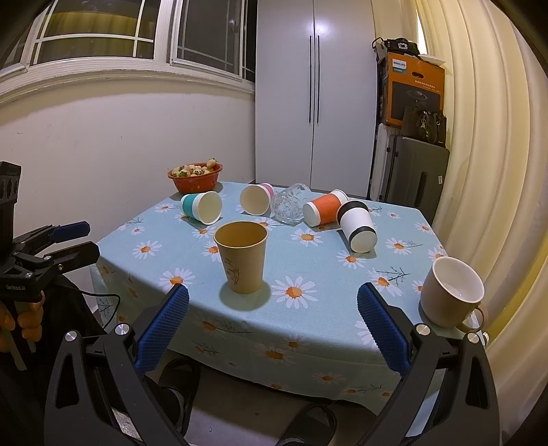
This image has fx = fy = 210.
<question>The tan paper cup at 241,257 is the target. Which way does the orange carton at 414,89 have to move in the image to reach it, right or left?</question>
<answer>left</answer>
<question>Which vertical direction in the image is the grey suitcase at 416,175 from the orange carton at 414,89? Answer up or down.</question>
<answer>down</answer>
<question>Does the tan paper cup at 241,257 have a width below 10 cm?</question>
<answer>yes</answer>
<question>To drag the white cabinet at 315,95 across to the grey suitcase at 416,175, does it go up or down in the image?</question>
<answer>down</answer>
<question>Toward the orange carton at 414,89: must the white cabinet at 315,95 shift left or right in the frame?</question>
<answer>right</answer>
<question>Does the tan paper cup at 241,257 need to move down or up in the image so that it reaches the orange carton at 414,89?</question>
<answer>up</answer>
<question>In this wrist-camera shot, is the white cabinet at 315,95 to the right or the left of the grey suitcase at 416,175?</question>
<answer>left</answer>
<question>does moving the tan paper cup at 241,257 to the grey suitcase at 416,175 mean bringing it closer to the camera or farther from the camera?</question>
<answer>farther</answer>
